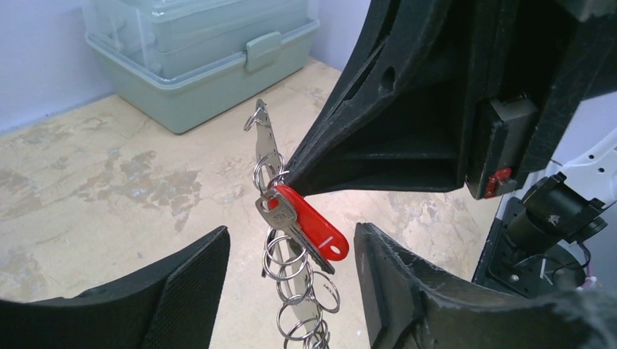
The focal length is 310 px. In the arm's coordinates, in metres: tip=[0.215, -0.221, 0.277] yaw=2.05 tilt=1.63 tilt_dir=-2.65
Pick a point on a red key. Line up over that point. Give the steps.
Red key: pixel (324, 235)
Spot straight below the gripper: (296, 230)
Error right in the picture ~ 0.013 m
Error up in the picture ~ -0.002 m
Picture right, in the arm's axes = (cos(yaw), sin(yaw)) = (cos(2.05), sin(2.05)) = (-0.461, 0.887)
Picture up, in the arm's axes = (-sin(yaw), cos(yaw)) = (-0.887, -0.461)
Move = error right * picture right + error up * picture up = 0.013 * (-0.461, 0.887) + (-0.002) * (-0.887, -0.461) = (-0.004, 0.012) m
Target = tip + move = (0.215, -0.221) + (-0.004, 0.012) = (0.211, -0.209) m
Length of the move = sqrt((-0.004)**2 + 0.012**2) = 0.013 m
Lined up to begin with (within 0.02 m)? 0.013 < 0.02, so yes
